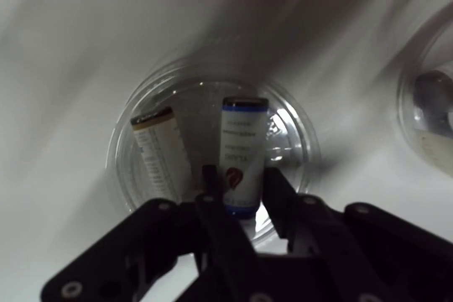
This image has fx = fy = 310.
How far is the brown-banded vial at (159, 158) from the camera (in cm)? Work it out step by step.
True span ≈ 2.4 cm
Edge pixels: (143, 163), (185, 151)
Apparent span = √((185 - 143)² + (163 - 151)²) = 44 px
Depth = focal length × true span / apparent span = 310 × 2.4 / 44 = 16.9 cm
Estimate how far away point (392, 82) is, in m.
0.173
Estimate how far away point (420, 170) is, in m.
0.181
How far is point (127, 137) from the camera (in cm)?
19.0
